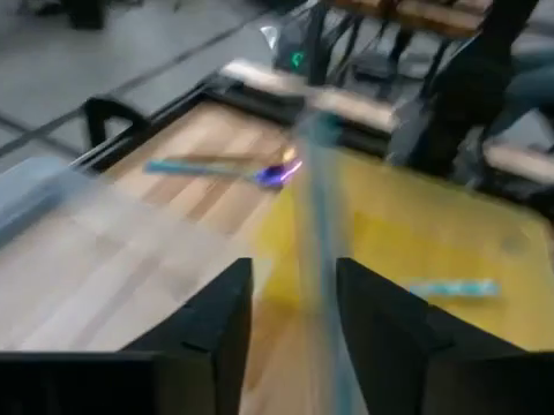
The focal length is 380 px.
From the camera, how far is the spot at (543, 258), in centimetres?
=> Roughly 36.6 centimetres.
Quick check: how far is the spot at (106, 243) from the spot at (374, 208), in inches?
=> I get 12.1 inches.
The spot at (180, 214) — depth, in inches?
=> Roughly 16.2 inches.
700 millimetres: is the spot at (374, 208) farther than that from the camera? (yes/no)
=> No.
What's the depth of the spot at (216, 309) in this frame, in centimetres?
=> About 7.2 centimetres.
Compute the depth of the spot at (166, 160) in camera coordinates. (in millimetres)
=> 477 millimetres.
